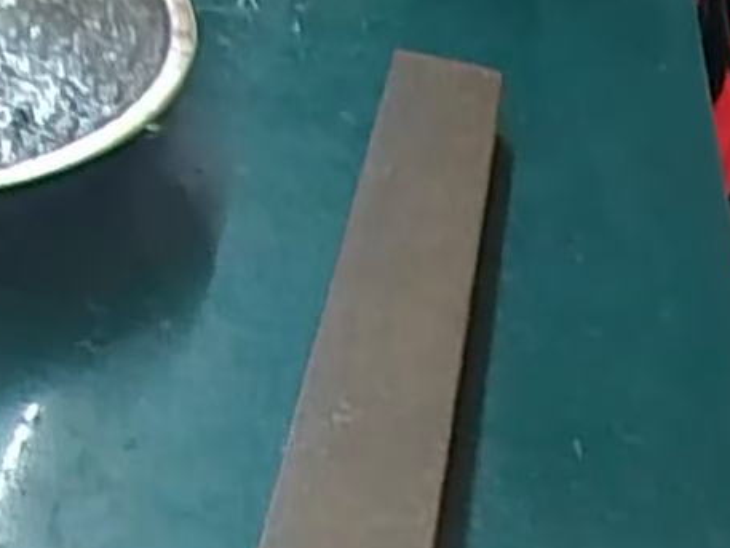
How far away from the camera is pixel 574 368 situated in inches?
11.18

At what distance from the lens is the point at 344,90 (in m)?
0.352

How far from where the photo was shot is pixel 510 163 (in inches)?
13.05

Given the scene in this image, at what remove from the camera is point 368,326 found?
255 mm

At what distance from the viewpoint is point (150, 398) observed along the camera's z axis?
25.7 centimetres

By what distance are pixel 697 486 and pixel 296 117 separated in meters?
0.151

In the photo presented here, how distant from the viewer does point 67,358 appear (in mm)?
260

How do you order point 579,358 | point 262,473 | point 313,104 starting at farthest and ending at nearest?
point 313,104 > point 579,358 > point 262,473

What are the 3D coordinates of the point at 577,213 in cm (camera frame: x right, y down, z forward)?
(5.7, -1.6, 32.5)

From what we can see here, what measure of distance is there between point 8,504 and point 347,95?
6.58 inches

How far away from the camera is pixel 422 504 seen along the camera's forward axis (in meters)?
0.223

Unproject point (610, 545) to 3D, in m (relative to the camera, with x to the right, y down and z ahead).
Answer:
(0.051, 0.057, 0.247)

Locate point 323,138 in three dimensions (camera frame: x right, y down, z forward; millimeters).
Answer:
(-12, -38, 334)

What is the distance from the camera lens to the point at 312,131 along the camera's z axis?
335 millimetres

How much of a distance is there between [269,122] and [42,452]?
13.1 cm

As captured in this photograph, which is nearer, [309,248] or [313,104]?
[309,248]

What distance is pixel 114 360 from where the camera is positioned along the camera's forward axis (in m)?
0.263

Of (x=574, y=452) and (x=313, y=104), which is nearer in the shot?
(x=574, y=452)

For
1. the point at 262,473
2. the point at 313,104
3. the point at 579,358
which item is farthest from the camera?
the point at 313,104

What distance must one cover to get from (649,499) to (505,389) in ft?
0.131

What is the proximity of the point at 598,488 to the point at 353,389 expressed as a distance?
0.061 meters

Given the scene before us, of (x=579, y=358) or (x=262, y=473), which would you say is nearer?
(x=262, y=473)

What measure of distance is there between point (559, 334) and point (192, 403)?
9.1cm
